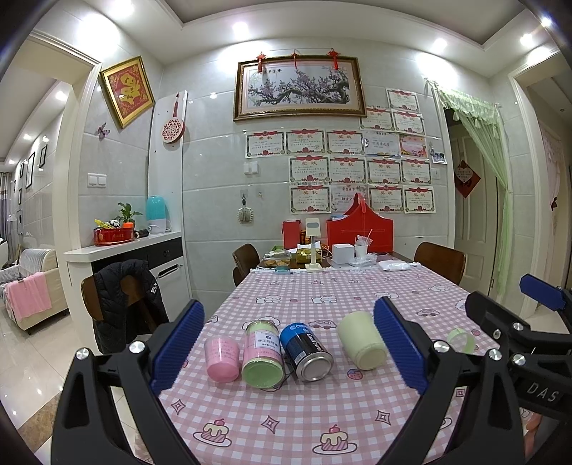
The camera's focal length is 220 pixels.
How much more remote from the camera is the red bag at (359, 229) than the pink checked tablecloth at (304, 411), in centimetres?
102.7cm
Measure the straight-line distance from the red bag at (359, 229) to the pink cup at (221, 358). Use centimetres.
113.5cm
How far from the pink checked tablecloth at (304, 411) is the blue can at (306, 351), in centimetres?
10.1cm
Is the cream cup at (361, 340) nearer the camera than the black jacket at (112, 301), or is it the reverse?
The cream cup
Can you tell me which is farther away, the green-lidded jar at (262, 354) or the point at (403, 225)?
The point at (403, 225)
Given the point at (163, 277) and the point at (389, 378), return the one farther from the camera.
The point at (163, 277)
